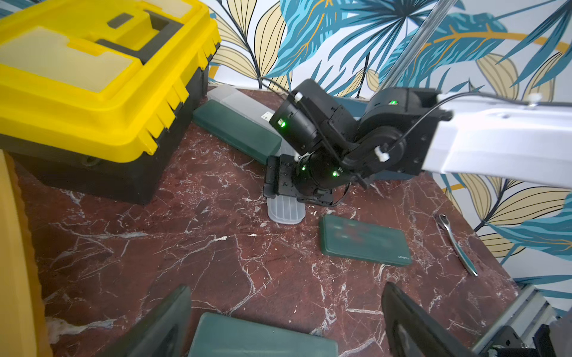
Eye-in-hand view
- So which is further, the point at (291, 336) or the point at (65, 140)?
= point at (291, 336)
- which one is more distant the point at (298, 333) or the point at (517, 242)
= point at (517, 242)
- Depth reading at the point at (238, 105) in centimeters? Leave out the unit.
= 49.1
- Compute the depth of the point at (148, 276) in camera coordinates. Use centimeters. Leave out the unit.
= 27.8
- In this photo, does the point at (183, 59) lie less than 70 centimetres from the point the shot was taken from? Return a boolean.
= true
- The point at (517, 242) is how far from the point at (291, 336) in centimeters? Leave out the unit.
= 70.1
- Compute the norm of the vector from the point at (65, 140) to the point at (238, 105). Use centimeters. Leave out the unit.
= 33.8
